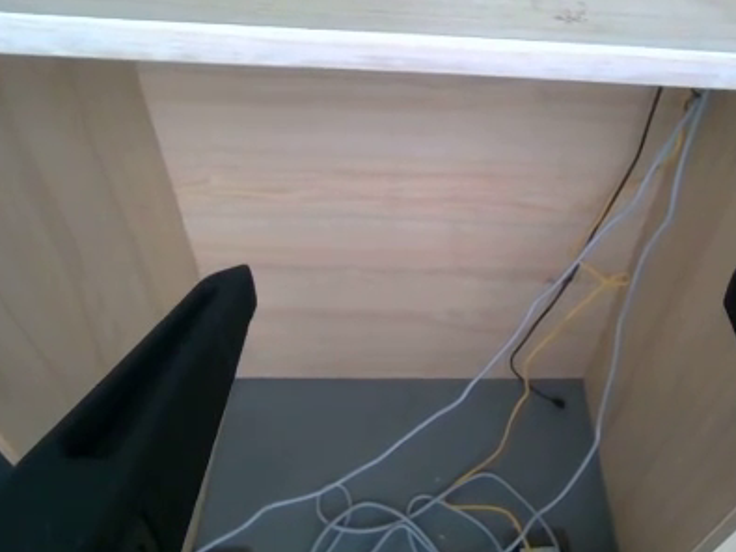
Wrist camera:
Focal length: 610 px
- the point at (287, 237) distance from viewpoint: 42 inches
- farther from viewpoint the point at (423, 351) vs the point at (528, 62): The point at (423, 351)
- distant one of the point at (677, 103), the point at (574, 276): The point at (574, 276)
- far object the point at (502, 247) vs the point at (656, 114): The point at (502, 247)
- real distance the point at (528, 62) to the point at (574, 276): 33 inches
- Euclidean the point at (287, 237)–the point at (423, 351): 15 inches
